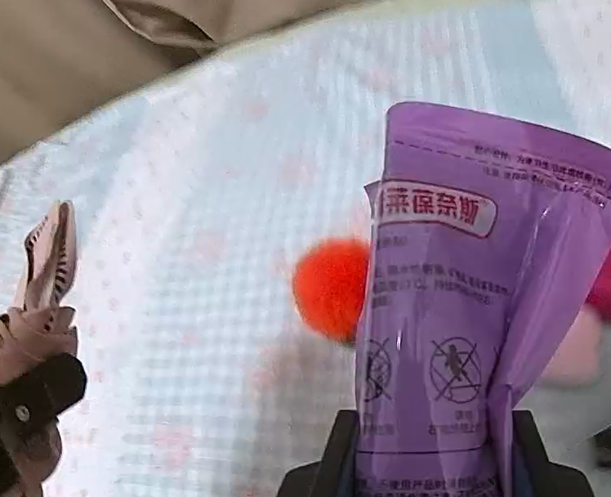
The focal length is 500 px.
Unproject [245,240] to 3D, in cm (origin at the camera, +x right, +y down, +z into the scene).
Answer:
(-5.7, -0.8, 47.4)

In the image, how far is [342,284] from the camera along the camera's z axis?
33.1cm

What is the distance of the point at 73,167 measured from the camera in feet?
2.48

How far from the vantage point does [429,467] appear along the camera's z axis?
0.11 m

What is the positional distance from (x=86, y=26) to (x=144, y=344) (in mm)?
593

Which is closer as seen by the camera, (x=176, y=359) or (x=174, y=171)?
(x=176, y=359)

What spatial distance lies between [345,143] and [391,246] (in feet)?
1.26

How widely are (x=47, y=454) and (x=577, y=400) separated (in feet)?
0.96

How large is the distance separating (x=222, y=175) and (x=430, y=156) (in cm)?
44.6

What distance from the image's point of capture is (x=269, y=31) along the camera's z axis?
738 mm

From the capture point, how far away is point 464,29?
1.789 ft

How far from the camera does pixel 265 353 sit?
39.0 centimetres

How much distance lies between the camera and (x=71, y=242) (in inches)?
7.83

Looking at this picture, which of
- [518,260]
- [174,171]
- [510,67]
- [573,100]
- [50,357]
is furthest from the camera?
[174,171]

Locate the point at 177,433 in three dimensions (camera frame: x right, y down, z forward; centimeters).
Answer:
(-11.0, 14.4, 38.1)

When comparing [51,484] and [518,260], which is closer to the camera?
[518,260]

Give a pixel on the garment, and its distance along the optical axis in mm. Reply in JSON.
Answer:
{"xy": [37, 298], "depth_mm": 189}

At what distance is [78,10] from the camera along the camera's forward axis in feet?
2.35

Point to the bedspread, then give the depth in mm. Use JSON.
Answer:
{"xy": [168, 315], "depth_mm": 462}

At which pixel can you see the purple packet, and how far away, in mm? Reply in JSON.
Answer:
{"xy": [470, 331], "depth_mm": 117}

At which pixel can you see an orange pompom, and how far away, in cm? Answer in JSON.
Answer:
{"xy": [332, 286], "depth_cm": 33.4}
